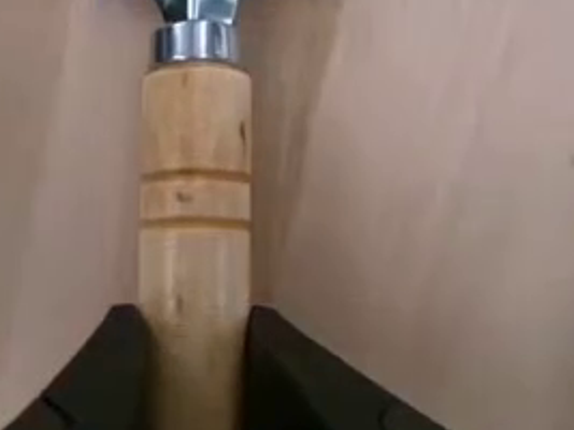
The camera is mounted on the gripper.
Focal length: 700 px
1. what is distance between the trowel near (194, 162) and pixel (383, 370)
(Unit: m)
0.047 m
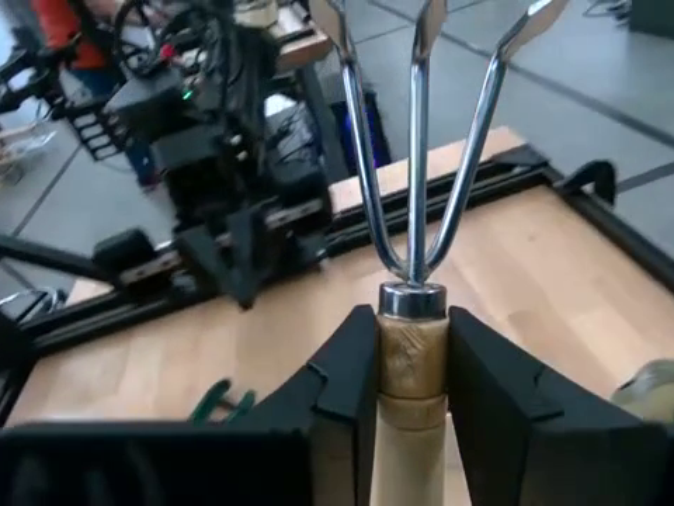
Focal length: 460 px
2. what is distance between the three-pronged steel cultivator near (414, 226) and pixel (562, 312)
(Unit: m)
0.382 m
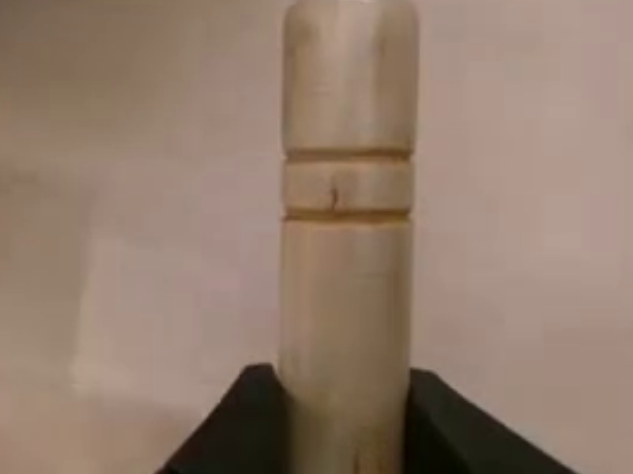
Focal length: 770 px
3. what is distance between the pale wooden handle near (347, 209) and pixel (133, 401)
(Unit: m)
0.092 m
